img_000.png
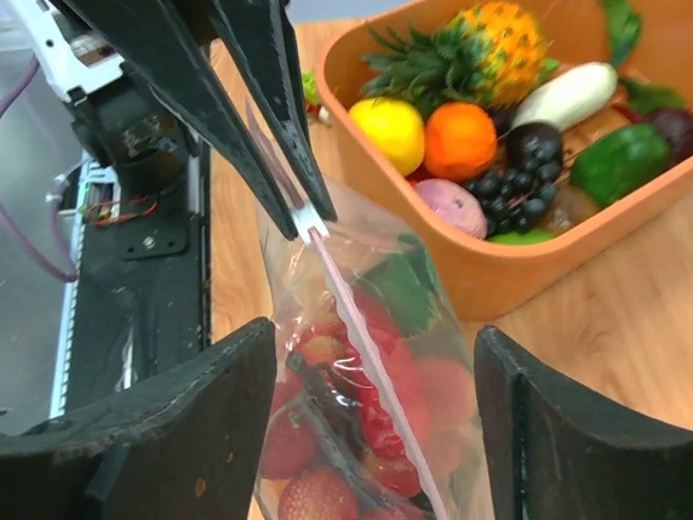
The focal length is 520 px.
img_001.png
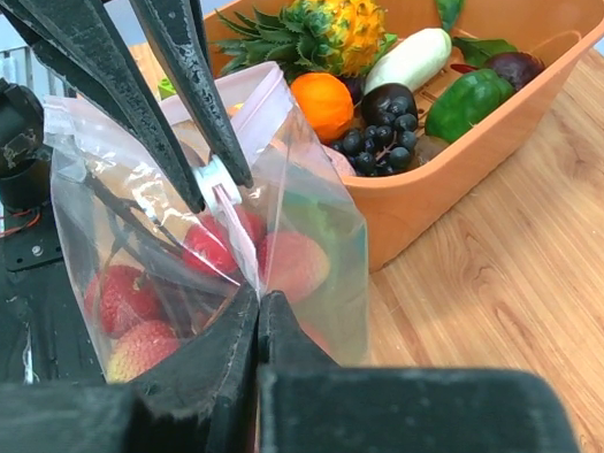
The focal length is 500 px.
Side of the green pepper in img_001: right.
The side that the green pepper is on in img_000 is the right.
